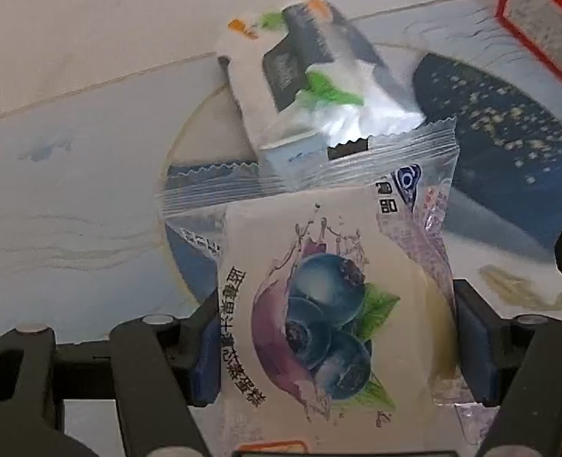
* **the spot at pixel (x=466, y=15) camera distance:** 401mm.
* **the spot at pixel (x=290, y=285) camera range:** 126mm.
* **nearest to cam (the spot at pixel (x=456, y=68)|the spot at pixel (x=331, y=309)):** The spot at pixel (x=331, y=309).
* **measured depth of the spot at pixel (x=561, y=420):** 67mm.
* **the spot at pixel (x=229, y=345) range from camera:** 125mm.
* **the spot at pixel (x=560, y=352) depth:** 86mm.
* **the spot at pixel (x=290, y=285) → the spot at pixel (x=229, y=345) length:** 19mm.
